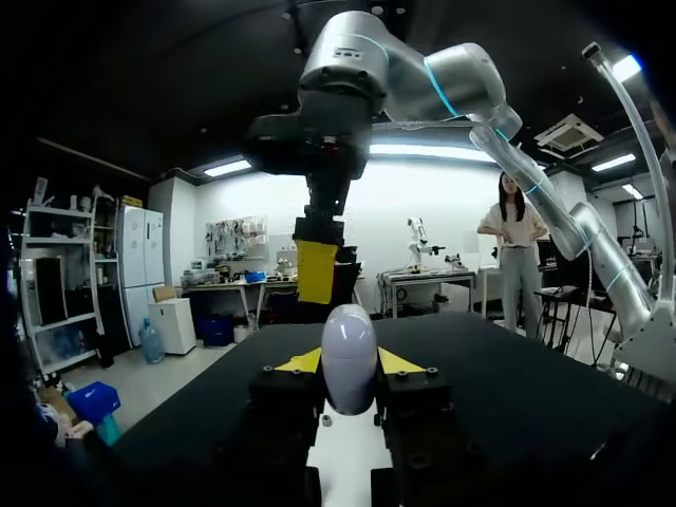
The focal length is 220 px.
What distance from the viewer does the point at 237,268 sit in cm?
311.1

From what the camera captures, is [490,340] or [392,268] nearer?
[490,340]

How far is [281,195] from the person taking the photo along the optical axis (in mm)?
3180

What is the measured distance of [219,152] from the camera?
273.0cm

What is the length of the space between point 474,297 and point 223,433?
3.293 meters

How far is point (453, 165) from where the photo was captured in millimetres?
3161

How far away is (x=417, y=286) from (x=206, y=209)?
12.076 feet

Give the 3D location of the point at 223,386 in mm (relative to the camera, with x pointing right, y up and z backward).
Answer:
(-224, -207, -295)

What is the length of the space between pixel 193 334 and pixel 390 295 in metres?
2.429

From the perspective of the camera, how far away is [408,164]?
3.159 m

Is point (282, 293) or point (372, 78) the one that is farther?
point (282, 293)

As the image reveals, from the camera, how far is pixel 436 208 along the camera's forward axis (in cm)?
311.4

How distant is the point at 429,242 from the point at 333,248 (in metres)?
3.176

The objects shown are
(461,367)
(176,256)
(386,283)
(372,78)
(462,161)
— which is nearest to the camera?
(372,78)

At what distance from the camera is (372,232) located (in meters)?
3.133

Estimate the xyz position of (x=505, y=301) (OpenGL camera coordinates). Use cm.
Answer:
(125.7, -29.4, -152.3)

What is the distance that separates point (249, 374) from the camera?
34.9 centimetres

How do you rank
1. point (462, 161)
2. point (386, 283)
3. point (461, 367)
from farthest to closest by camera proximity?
point (462, 161)
point (386, 283)
point (461, 367)

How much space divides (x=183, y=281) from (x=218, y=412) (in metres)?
3.331

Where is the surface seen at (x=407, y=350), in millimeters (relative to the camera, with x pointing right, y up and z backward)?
(115, -181, -447)

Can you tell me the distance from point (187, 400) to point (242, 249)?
327.6 cm

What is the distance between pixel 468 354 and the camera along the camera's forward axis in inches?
15.02

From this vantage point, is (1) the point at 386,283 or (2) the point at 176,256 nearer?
(1) the point at 386,283
